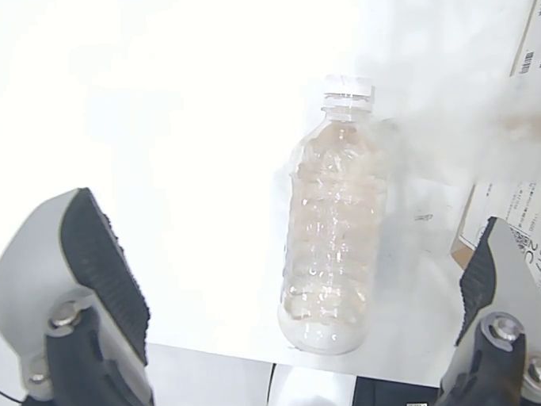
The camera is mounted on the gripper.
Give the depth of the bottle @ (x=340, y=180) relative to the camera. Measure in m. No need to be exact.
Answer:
0.22 m.
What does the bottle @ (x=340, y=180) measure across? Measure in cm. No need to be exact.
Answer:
6 cm.
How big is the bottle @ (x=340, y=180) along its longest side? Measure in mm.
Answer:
194 mm.
